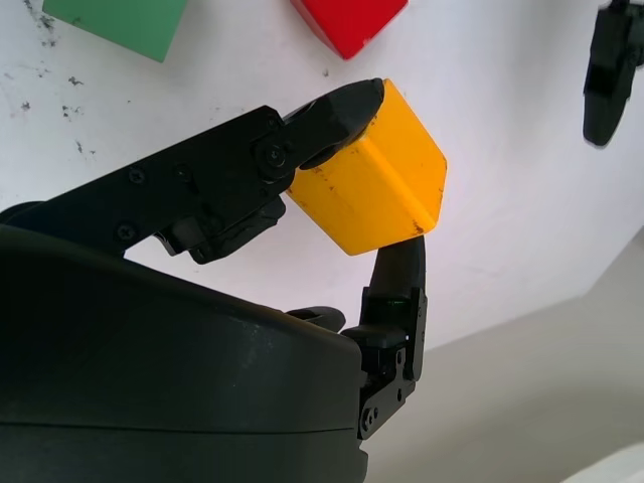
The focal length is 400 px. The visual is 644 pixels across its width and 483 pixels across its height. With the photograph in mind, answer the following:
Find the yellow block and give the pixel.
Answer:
[373,179]

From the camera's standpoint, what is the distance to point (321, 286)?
1.488 ft

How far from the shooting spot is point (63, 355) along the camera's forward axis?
0.05 meters

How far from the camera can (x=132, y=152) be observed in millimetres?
262

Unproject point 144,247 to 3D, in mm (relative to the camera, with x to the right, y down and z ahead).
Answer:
(-150, 3, 318)

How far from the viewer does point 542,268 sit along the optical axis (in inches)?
26.05

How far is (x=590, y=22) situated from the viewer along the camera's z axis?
0.34 meters

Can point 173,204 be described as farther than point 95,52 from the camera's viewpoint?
No

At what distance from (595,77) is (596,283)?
786 millimetres

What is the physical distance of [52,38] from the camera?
0.672 feet

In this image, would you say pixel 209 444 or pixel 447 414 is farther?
pixel 447 414

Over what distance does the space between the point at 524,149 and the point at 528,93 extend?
72 millimetres

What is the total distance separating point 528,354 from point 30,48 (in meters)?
1.10

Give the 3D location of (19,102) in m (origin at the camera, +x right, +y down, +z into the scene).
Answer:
(-0.173, -0.078, 0.218)

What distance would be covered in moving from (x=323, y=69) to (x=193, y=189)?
225 millimetres

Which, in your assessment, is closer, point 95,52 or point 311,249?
point 95,52

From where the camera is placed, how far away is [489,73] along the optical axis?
33.2 cm

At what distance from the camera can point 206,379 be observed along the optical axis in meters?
0.06
